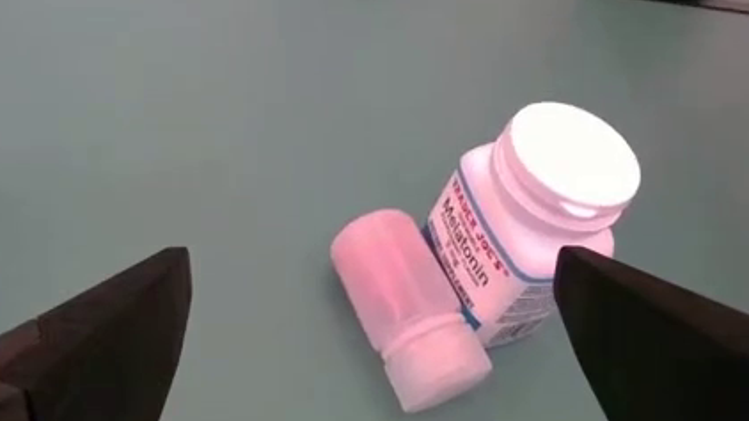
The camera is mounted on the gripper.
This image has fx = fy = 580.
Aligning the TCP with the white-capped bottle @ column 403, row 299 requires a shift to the right.
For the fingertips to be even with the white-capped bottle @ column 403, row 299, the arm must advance 63mm.
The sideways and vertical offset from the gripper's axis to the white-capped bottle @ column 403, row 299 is 17mm to the right and 49mm down.
